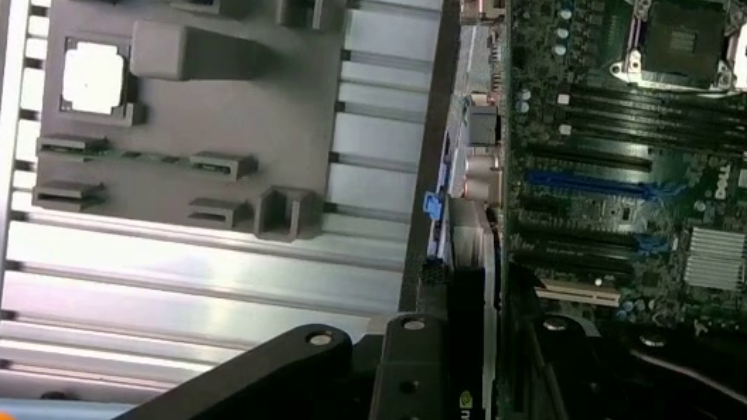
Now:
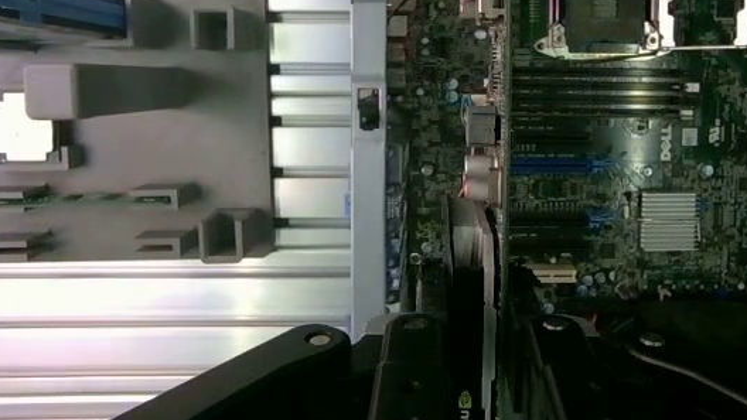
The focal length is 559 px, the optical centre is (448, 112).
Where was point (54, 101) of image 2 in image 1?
[160, 60]
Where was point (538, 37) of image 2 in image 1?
[613, 60]
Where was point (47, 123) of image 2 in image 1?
[119, 78]
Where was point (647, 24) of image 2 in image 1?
[721, 63]
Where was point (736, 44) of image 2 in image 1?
out of view
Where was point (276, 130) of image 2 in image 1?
[339, 116]
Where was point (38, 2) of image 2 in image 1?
out of view
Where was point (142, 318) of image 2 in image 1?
[178, 284]
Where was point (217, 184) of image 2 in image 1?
[274, 161]
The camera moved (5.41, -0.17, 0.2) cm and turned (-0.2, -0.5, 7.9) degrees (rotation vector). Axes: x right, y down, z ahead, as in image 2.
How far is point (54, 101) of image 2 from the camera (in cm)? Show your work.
In image 1: (160, 60)
Lens distortion: small
Corrected for the turn = (160, 60) rotated by (0.2, 0.5, -7.9) degrees = (162, 98)
Shift in x = 162 - 54 = 108 px
Pixels from centre = 162 - 448 = -286 px
Depth = (focal length * move right - pixels from centre * move ahead) / shift = (559 * 5.41 - (-286) * 0.2) / 108 = (3024.19 - (-57.2)) / 108 = 3081.39 / 108 = 28.5 cm
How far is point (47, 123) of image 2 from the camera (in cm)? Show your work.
In image 1: (119, 78)
Lens distortion: small
Corrected for the turn = (119, 78) rotated by (0.2, 0.5, -7.9) degrees = (124, 121)
Shift in x = 124 - 47 = 77 px
Pixels from centre = 124 - 448 = -324 px
Depth = (focal length * move right - pixels from centre * move ahead) / shift = (559 * 5.41 - (-324) * 0.2) / 77 = (3024.19 - (-64.8)) / 77 = 3088.99 / 77 = 40.1 cm
